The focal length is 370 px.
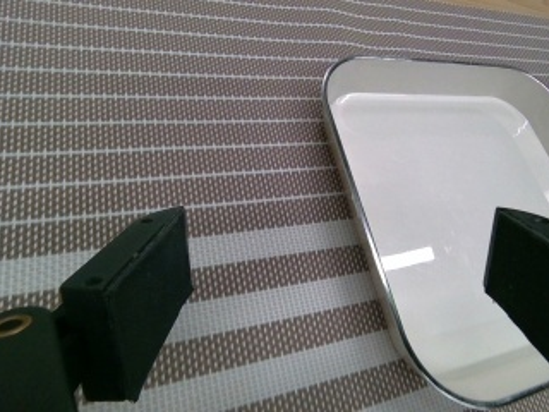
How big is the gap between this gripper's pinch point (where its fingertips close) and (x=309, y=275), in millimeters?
33

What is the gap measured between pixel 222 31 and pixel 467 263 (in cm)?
16.0

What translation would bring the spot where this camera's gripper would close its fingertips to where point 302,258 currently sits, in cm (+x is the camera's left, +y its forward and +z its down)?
(0.8, 3.0, 1.2)

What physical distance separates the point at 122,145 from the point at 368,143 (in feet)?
0.349

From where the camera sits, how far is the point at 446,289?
0.493 ft

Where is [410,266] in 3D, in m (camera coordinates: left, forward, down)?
(-0.057, 0.151, 0.025)

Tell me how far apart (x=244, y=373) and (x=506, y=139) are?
189mm

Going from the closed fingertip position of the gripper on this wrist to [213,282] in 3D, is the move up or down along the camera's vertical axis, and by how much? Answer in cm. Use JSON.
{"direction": "down", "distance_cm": 1.9}

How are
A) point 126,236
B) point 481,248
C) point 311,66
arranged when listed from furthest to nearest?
point 311,66, point 481,248, point 126,236

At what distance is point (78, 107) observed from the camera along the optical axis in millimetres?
149

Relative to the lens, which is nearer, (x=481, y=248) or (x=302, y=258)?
(x=302, y=258)

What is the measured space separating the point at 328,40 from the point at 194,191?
12.0 cm

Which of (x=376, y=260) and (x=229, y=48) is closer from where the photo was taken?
(x=376, y=260)

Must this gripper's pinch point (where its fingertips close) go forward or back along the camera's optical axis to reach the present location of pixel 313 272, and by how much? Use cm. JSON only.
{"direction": "forward", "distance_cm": 2.8}

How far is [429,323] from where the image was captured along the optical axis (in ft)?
0.465

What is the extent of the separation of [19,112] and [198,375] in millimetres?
113

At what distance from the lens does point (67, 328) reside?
67 millimetres

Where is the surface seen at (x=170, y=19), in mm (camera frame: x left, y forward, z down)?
(49, 181, -89)

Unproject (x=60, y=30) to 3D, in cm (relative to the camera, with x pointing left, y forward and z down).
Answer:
(8.9, 16.3, -7.4)

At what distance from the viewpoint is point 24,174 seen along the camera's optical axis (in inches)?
5.22

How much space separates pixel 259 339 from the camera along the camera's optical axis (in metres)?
0.126

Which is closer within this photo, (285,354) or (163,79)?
(285,354)

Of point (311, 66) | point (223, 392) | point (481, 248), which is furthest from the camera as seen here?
point (311, 66)

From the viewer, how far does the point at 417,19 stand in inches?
9.22

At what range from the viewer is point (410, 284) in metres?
0.147

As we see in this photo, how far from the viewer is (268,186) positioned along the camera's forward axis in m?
0.153

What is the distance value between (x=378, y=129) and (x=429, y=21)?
11.3 centimetres
